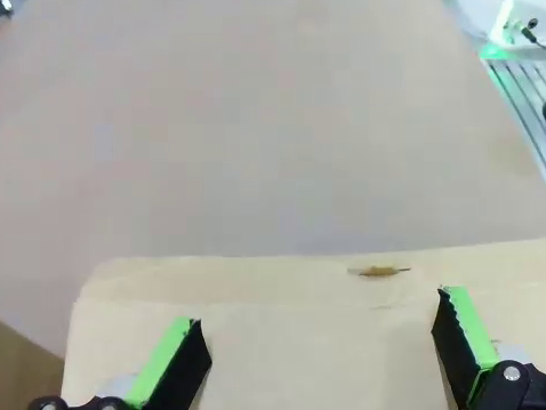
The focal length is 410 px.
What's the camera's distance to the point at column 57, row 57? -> 0.411 m
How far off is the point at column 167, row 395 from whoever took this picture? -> 0.106 m
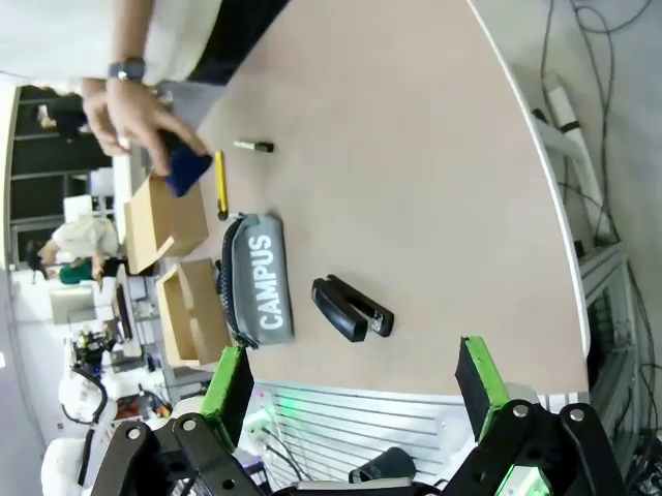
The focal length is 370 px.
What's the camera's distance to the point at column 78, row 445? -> 0.835 m
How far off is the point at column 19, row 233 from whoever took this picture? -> 4.362 m
